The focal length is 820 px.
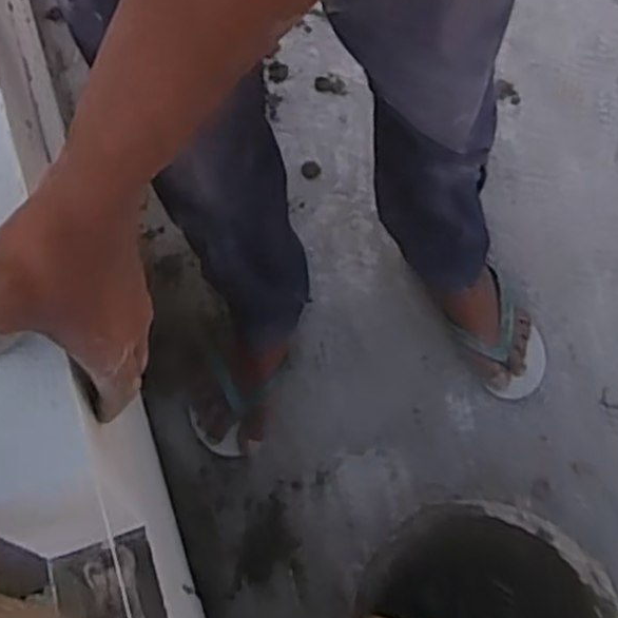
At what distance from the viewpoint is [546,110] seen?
50.25 inches

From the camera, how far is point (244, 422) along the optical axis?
3.447ft

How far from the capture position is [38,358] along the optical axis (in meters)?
0.453

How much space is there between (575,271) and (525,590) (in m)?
0.451

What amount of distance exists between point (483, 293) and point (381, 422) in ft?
0.705

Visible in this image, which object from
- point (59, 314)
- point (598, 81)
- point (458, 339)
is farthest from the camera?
point (598, 81)

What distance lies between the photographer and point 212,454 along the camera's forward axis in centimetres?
104.8

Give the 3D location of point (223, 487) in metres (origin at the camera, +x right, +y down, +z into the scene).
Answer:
(-0.107, 0.221, 1.038)

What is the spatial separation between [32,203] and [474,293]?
0.777 metres

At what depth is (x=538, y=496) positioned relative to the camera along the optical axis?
102.7cm

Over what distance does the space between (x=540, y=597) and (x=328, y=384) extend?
1.176 ft

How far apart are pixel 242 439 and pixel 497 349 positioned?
0.344 m

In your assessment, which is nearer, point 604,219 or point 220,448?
point 220,448

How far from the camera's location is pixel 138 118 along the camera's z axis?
12.98 inches

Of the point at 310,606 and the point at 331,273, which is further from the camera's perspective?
the point at 331,273

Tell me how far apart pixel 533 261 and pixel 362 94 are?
369 millimetres

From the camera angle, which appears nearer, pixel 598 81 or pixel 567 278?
pixel 567 278

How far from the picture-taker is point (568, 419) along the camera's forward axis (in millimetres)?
1078

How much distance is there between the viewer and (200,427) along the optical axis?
3.425 ft

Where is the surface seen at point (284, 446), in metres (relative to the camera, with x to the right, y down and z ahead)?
(-0.032, 0.175, 1.065)

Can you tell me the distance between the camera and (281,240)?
3.023ft

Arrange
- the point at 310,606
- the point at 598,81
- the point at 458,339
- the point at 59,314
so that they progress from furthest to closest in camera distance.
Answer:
the point at 598,81
the point at 458,339
the point at 310,606
the point at 59,314

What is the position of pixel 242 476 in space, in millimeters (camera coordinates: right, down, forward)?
(-84, 209, 1046)
